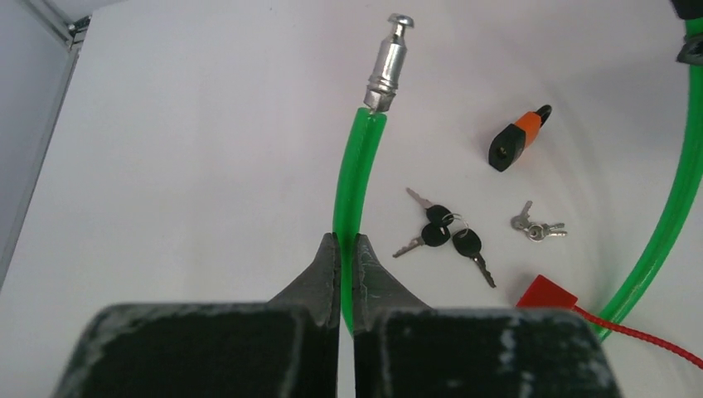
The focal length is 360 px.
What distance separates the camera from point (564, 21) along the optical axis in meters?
0.41

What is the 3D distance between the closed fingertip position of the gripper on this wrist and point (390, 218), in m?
0.19

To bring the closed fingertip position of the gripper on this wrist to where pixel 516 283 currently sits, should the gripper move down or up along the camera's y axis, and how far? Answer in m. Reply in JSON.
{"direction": "down", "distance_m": 0.050}

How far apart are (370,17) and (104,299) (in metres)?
0.45

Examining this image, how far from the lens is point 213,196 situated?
380mm

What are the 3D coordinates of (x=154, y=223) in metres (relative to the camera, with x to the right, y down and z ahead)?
(-0.212, 0.025, 0.377)

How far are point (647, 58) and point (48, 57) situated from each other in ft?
2.76

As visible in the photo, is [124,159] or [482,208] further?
[124,159]

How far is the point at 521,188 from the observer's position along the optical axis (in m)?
0.33

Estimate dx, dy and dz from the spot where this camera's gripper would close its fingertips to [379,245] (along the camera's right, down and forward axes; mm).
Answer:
(25, 24, 175)

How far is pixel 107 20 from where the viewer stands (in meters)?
0.58

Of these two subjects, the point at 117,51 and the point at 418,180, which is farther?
the point at 117,51

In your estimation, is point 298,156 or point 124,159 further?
point 124,159

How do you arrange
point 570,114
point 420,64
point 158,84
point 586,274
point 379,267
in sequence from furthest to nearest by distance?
point 158,84
point 420,64
point 570,114
point 586,274
point 379,267

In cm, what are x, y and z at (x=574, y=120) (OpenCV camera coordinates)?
(21.9, -7.9, 35.0)

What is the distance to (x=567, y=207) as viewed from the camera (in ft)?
1.02

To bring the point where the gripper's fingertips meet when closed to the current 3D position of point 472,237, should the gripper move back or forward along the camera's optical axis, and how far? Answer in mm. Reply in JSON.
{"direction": "forward", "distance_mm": 158}

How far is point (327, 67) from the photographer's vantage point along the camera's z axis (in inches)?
17.45

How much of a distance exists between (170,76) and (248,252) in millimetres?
302

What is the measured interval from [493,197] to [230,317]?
325 mm

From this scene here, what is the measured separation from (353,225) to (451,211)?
20.7 centimetres

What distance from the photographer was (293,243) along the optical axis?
33.9 centimetres

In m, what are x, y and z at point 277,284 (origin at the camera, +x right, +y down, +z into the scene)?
(-0.070, 0.077, 0.323)

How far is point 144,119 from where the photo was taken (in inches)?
17.88

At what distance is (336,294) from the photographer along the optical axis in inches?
3.45

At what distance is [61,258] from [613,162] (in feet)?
1.84

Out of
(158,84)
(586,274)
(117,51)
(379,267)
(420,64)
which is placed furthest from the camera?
(117,51)
